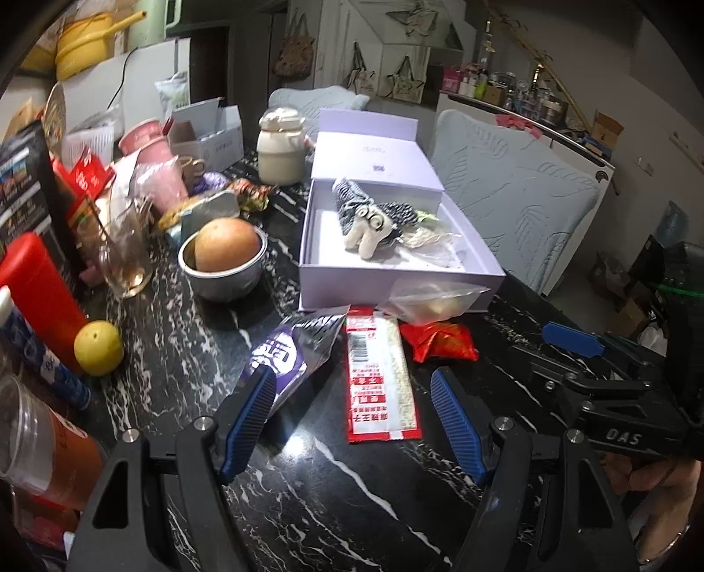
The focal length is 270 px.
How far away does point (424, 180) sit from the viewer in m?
0.427

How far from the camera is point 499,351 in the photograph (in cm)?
26.4

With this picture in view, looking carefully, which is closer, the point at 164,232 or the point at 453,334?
the point at 453,334

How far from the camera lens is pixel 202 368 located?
0.713 ft

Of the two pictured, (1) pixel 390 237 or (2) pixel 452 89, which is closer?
(1) pixel 390 237

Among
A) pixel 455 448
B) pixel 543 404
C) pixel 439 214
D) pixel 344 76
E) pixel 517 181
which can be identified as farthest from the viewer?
pixel 344 76

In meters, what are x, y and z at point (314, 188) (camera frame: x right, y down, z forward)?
(-0.057, -0.173, 0.400)

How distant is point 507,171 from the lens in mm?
521

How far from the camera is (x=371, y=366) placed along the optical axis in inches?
9.06

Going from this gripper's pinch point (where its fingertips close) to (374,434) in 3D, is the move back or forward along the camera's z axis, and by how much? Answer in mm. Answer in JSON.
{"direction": "forward", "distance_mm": 61}

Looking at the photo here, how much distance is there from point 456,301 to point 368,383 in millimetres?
105

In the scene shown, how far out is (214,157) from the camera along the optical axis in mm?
505

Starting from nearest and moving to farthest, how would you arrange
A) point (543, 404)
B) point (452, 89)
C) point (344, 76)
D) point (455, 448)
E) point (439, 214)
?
1. point (455, 448)
2. point (543, 404)
3. point (439, 214)
4. point (452, 89)
5. point (344, 76)

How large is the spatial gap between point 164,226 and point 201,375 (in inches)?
9.99

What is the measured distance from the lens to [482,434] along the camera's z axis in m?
0.069

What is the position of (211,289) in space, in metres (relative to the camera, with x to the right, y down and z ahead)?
(-0.140, -0.008, 0.244)

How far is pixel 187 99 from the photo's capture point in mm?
469

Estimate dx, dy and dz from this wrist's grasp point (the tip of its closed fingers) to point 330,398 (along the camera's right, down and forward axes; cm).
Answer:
(-1.7, 5.0, 8.5)

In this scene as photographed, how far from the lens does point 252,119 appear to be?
8.751 feet

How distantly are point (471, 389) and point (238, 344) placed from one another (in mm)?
228

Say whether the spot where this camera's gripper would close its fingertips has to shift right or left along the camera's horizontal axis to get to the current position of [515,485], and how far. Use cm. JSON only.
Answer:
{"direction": "right", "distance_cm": 4.3}

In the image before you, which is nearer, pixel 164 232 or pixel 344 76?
pixel 164 232

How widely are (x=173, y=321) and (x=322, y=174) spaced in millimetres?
307

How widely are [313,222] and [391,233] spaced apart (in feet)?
0.390

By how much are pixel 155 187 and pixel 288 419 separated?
0.345 meters

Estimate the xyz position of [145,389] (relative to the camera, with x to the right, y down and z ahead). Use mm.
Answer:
(-194, 87, 189)

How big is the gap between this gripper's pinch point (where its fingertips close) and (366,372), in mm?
100
